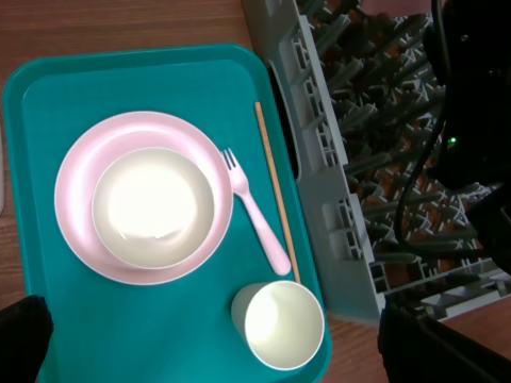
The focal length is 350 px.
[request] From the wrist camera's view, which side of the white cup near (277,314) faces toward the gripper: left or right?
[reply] left
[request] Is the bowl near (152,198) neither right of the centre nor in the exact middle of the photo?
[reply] yes
